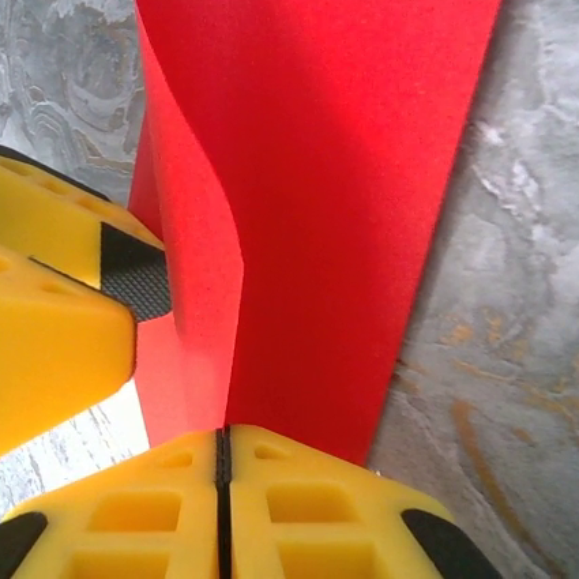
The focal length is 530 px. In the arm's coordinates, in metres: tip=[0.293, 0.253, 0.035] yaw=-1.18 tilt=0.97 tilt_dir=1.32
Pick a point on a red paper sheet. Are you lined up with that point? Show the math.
Red paper sheet: pixel (312, 60)
Spot straight below the gripper: (293, 434)
Gap right in the picture ≈ 0.010 m
Gap up in the picture ≈ 0.073 m
Picture right, in the arm's axes = (cos(yaw), sin(yaw)) = (cos(-1.18), sin(-1.18)) = (0.381, -0.925)
Picture up, in the arm's axes = (-sin(yaw), cos(yaw)) = (0.925, 0.381)
Move = gap right * picture right + gap up * picture up = 0.010 * (0.381, -0.925) + 0.073 * (0.925, 0.381) = (0.071, 0.019) m
Goal = tip + move = (0.293, 0.253) + (0.071, 0.019) = (0.364, 0.272) m
Distance to move = sqrt(0.071^2 + 0.019^2) = 0.073 m
Lined up (within 0.02 m)? 0.073 >= 0.02, so no
